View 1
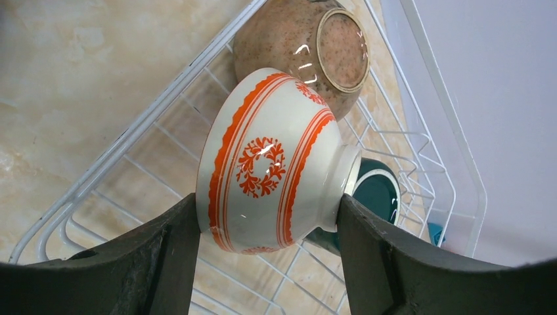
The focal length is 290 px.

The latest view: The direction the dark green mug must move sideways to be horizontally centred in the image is left.
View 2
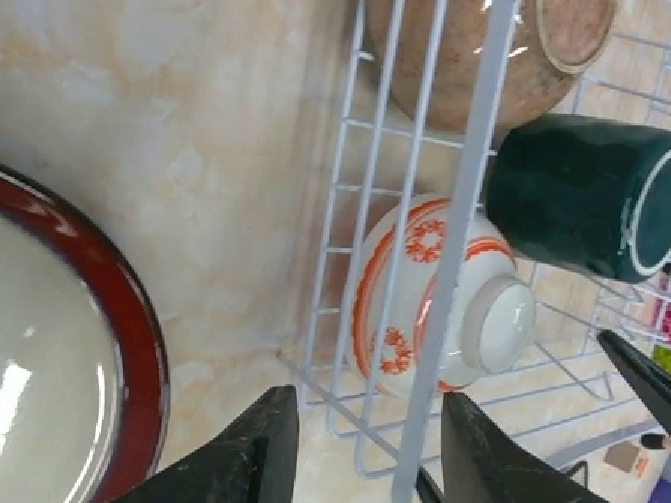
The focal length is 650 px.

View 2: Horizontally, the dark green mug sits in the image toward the right.
